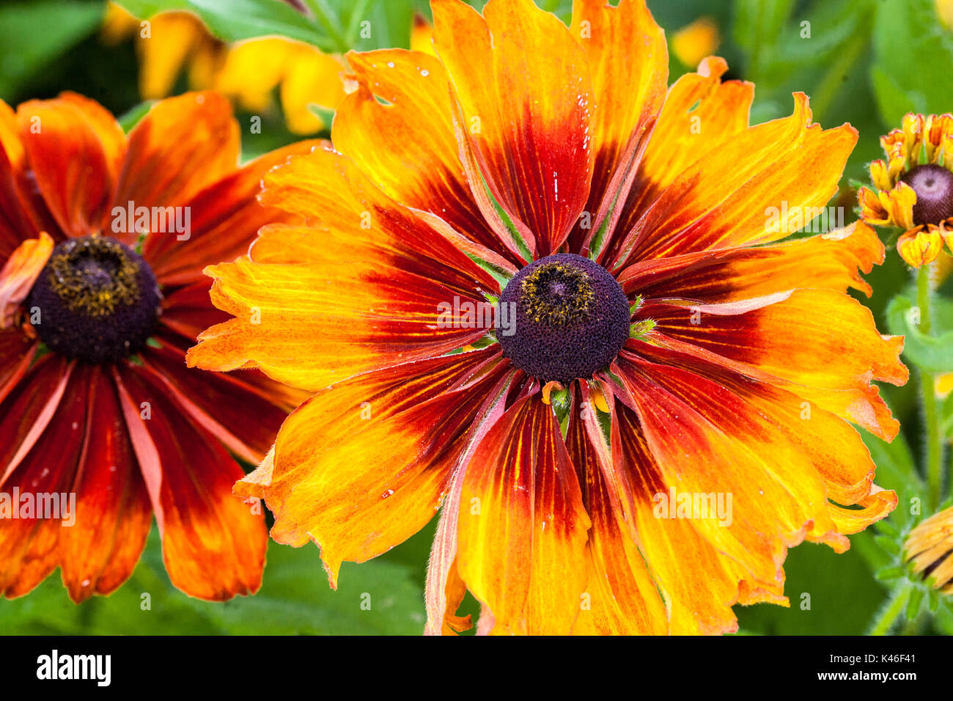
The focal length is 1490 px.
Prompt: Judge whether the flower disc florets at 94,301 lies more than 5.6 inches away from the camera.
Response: yes

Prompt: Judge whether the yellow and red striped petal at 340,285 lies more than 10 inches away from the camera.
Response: no

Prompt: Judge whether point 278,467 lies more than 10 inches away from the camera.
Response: no

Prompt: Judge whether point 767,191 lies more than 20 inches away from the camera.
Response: no

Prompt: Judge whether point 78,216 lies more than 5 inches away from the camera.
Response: yes

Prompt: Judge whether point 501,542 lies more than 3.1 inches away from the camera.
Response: yes

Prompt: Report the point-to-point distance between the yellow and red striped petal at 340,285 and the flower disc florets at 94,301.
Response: approx. 1.8 inches

